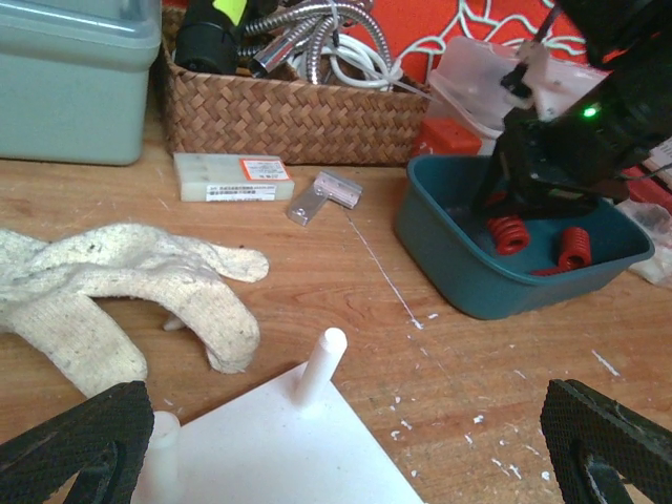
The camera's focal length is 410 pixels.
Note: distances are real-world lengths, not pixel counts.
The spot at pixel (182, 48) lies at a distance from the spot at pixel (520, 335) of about 35.9 centimeters.
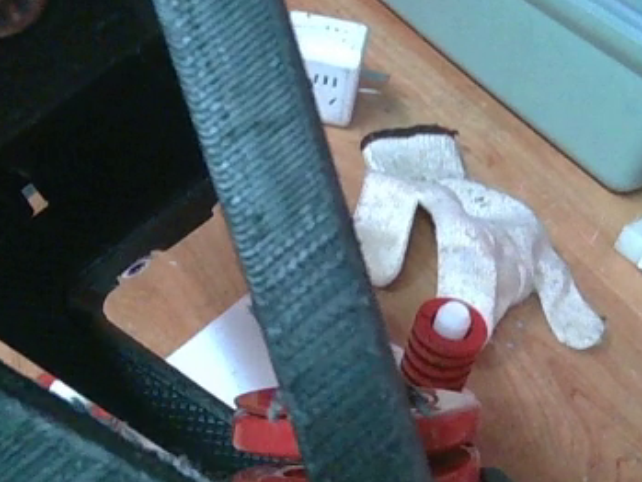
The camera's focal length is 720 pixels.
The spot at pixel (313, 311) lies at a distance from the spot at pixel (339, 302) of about 0.2 centimeters.
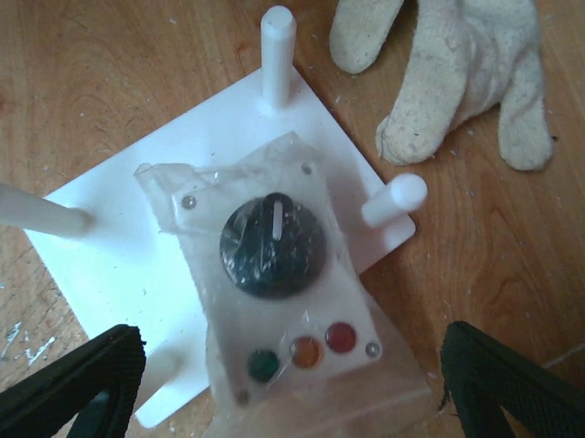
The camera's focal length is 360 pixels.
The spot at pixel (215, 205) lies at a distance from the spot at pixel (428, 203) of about 12.4 centimeters.
